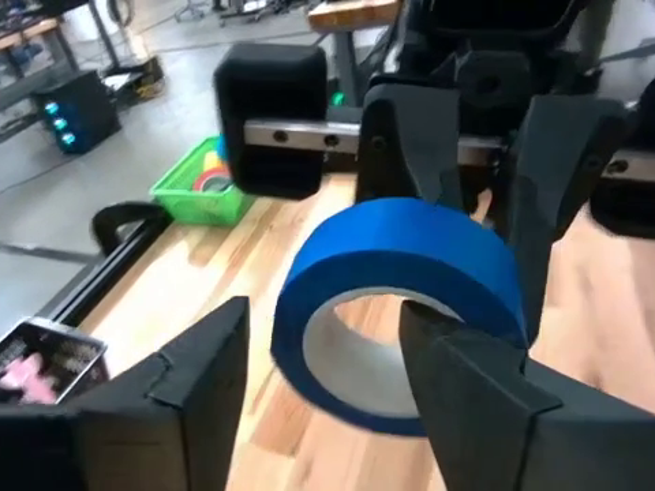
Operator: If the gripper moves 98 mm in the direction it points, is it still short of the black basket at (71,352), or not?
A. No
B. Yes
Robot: B
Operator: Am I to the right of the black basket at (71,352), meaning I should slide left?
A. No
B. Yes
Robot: B
